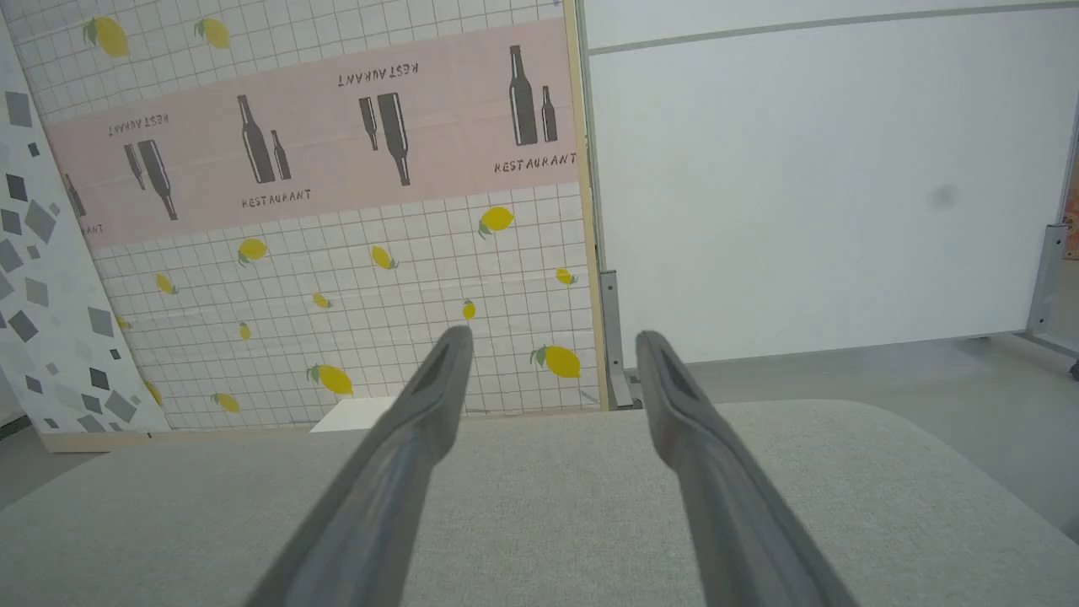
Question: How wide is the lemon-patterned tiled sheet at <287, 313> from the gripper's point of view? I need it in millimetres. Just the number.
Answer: 472

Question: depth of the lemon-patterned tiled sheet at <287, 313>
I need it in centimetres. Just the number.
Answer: 102.8

